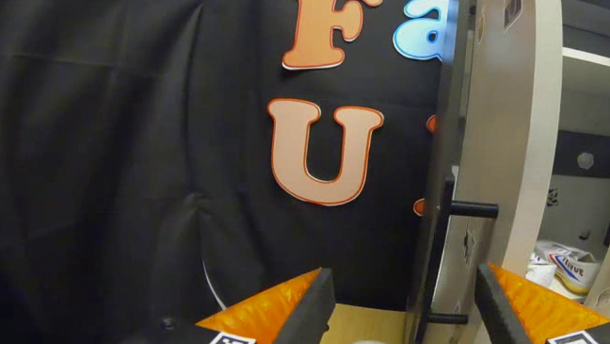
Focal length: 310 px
In this image, the depth of the surface at <407, 57> is roughly 0.727m.
The estimated depth of the surface at <189, 131> from the camera is 0.854m.
Of the pair the surface at <216, 319> and the surface at <334, 221>, the one farther out is the surface at <334, 221>.
Out of the surface at <220, 84> and the surface at <224, 296>, the one further from the camera is the surface at <224, 296>.
The segment joining the surface at <334, 221> and the surface at <250, 221> has a length of 0.281m.
